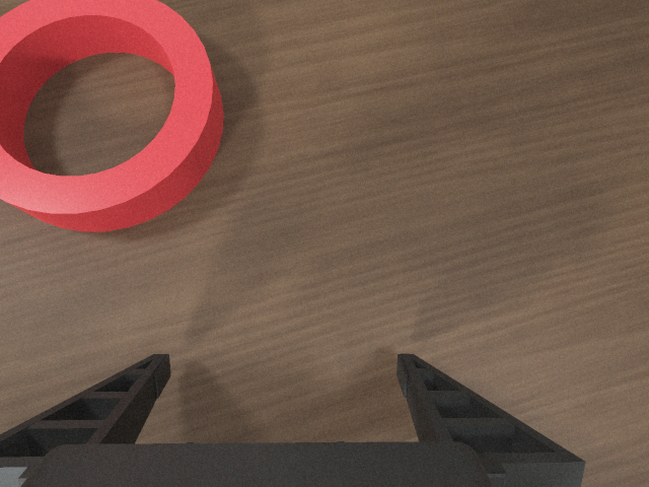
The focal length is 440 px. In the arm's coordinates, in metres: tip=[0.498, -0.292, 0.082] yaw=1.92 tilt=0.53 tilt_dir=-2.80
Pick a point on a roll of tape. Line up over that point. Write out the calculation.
Roll of tape: at (150, 174)
Where the gripper would land: (286, 364)
Gap right in the picture: about -0.053 m
Gap up in the picture: about 0.073 m
Picture right, in the arm's axes = (cos(yaw), sin(yaw)) = (cos(1.92), sin(1.92)) = (-0.342, 0.940)
Picture up, in the arm's axes = (-sin(yaw), cos(yaw)) = (-0.940, -0.342)
Move = gap right * picture right + gap up * picture up = -0.053 * (-0.342, 0.940) + 0.073 * (-0.940, -0.342) = (-0.050, -0.075) m
New position = tip + move = (0.498, -0.292) + (-0.050, -0.075) = (0.448, -0.367) m
Distance to move = sqrt((-0.050)^2 + (-0.075)^2) = 0.090 m
Lined up before the move (within 0.02 m)? 0.090 >= 0.02, so no
